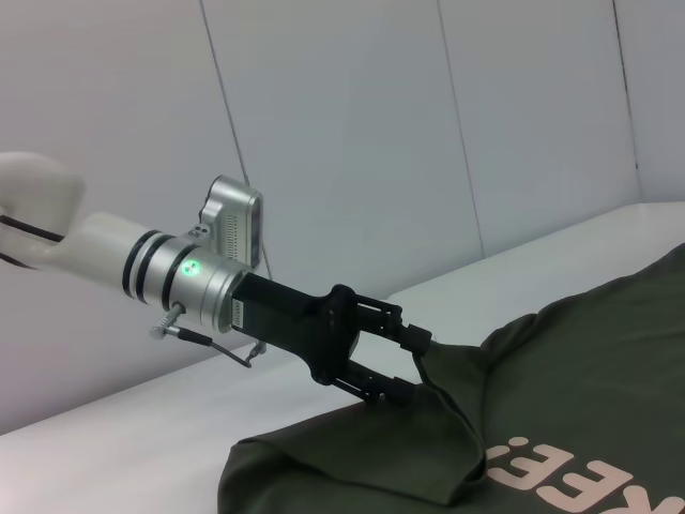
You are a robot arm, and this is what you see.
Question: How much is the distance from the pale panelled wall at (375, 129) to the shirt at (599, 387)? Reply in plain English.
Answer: The estimated distance from the shirt at (599, 387) to the pale panelled wall at (375, 129) is 61.8 cm.

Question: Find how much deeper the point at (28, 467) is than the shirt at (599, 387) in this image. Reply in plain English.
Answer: The difference in camera distance, the point at (28, 467) minus the shirt at (599, 387), is 13.2 cm.

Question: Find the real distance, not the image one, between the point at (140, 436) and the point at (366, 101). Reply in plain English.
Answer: The Euclidean distance from the point at (140, 436) to the point at (366, 101) measures 60.5 cm.

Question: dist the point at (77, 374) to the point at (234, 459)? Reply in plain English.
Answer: The direct distance between the point at (77, 374) and the point at (234, 459) works out to 41.3 cm.

